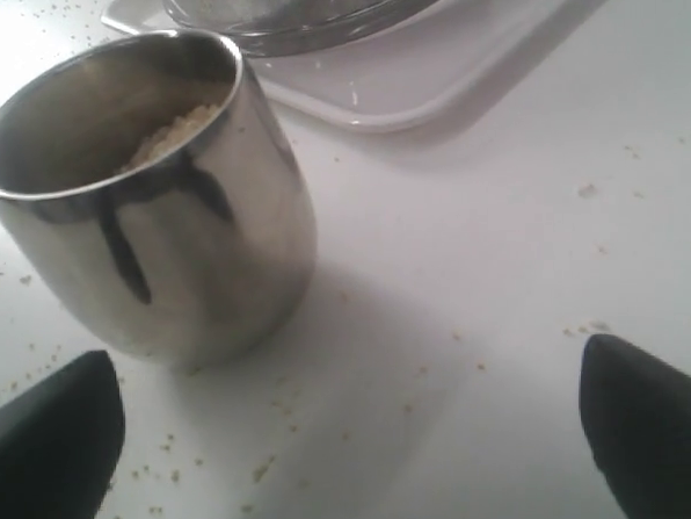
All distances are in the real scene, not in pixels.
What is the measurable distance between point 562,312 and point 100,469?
0.129m

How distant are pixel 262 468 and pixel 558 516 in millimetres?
78

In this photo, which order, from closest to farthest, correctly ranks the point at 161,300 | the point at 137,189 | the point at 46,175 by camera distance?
the point at 137,189 → the point at 161,300 → the point at 46,175

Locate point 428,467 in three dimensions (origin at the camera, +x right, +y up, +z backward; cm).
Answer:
(2.1, -5.2, -14.5)

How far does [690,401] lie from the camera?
3.35 inches

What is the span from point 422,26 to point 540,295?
18.1cm

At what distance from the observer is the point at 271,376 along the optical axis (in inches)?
6.70

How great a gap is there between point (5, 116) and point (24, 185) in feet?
0.060

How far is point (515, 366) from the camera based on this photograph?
160 mm

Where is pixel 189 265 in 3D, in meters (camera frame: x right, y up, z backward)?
(-0.037, -0.001, -0.134)

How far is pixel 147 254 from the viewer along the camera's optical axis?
0.128 metres

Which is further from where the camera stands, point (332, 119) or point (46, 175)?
point (332, 119)

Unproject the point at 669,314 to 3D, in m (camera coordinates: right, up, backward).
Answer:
(0.091, -0.015, -0.164)

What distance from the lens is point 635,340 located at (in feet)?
0.524

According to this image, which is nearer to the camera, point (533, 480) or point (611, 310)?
point (533, 480)

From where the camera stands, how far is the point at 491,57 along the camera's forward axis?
0.863ft

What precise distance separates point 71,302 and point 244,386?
2.12 inches

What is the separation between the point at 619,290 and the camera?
0.563ft

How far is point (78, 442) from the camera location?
0.088 m

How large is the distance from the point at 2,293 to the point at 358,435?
148mm

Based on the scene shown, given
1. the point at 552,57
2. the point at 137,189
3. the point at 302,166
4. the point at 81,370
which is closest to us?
the point at 81,370

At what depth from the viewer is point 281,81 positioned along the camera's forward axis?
11.05 inches

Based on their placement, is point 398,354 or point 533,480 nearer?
point 533,480
